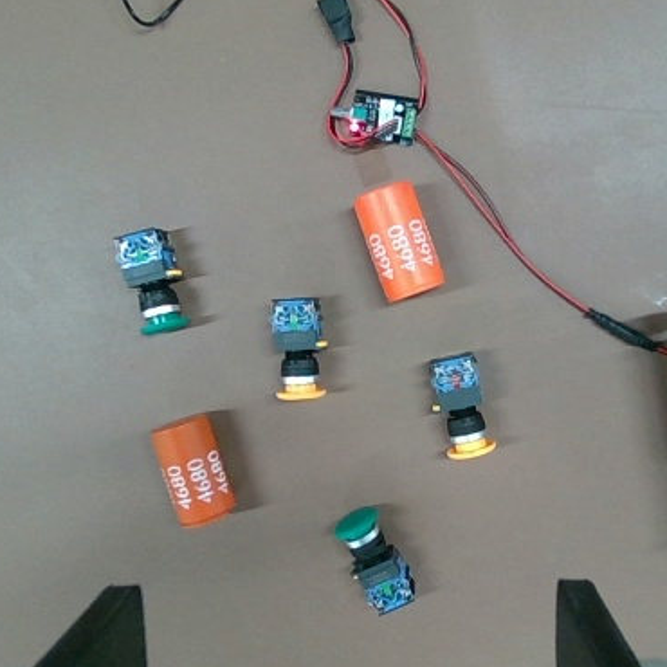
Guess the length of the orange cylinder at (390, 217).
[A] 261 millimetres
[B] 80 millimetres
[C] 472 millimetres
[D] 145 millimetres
B
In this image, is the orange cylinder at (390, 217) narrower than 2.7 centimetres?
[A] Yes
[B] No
B
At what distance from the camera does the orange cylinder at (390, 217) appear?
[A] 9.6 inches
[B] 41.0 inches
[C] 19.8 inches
C
